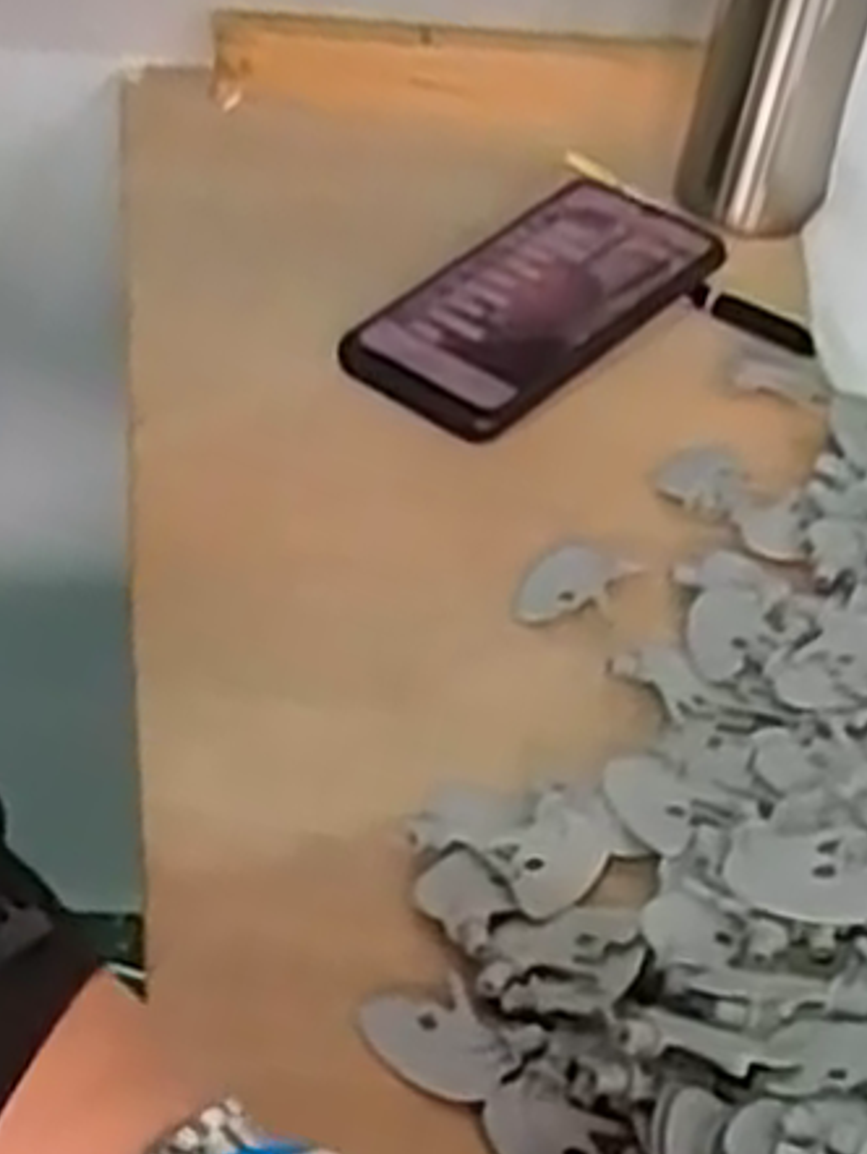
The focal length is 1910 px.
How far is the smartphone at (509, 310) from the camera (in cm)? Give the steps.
Opposite edges: (399, 404), (675, 212)
True size across the line of sight ≈ 13.2 cm
Apparent size = sqrt((675 - 399)^2 + (404 - 212)^2) = 336 px
Depth = focal length * true size / apparent size = 1910 * 13.2 / 336 = 75.0 cm
